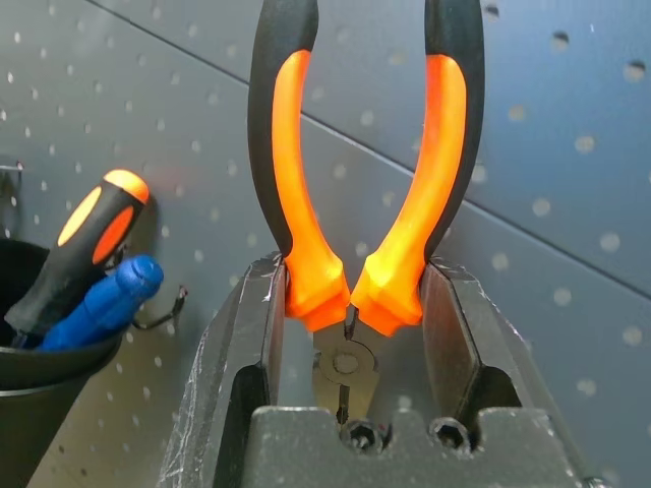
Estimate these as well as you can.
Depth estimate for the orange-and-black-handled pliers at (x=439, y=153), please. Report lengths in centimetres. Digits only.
9.5
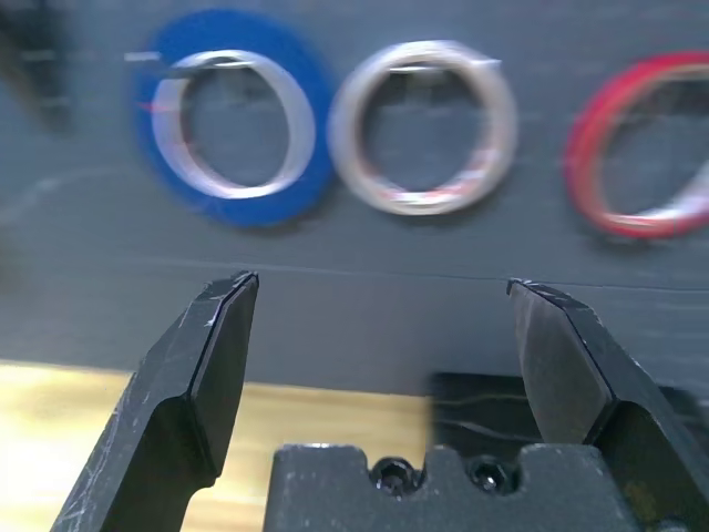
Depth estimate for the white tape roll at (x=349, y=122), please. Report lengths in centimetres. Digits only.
23.6
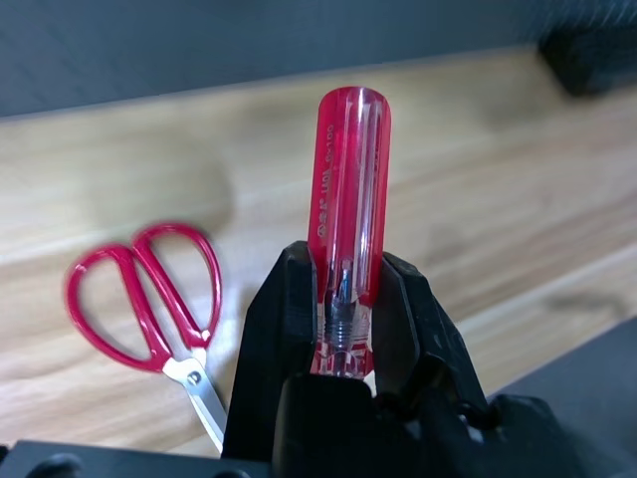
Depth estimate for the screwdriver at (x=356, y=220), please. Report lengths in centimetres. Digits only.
11.9
